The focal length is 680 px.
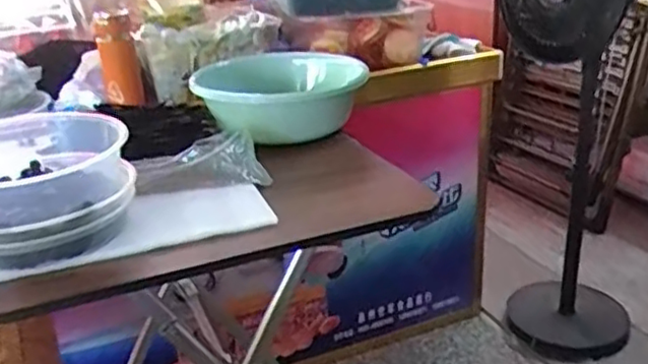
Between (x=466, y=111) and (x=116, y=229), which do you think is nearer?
(x=116, y=229)

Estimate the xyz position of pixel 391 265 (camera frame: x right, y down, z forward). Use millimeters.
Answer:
(161, 200, 1621)

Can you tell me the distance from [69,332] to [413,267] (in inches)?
31.11

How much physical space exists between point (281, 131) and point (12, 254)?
16.78 inches

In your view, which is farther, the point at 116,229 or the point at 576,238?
the point at 576,238

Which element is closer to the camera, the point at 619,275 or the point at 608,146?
the point at 619,275

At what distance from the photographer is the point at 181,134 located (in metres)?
1.12

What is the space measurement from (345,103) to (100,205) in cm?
46.9

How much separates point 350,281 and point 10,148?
2.611 feet

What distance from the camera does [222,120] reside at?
1106 mm

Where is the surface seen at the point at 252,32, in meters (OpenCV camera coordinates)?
(-0.141, -0.295, 1.333)

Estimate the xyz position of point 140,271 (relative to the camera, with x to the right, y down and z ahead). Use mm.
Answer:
(-205, 100, 756)

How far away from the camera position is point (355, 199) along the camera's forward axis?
97.0 centimetres

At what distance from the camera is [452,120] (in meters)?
1.66

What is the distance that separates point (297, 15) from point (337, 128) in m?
0.41

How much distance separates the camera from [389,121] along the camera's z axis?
1613mm

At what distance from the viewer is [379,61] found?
1.50m

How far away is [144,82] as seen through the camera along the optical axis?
4.325 feet

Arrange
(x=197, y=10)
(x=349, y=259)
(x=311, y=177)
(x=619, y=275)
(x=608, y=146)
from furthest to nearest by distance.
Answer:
1. (x=608, y=146)
2. (x=619, y=275)
3. (x=349, y=259)
4. (x=197, y=10)
5. (x=311, y=177)

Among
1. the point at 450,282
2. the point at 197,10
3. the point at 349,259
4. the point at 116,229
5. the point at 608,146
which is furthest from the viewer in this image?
the point at 608,146

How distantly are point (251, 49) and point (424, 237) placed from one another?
0.62 metres

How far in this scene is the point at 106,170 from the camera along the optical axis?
796 mm

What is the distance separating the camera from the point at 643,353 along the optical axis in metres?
1.58
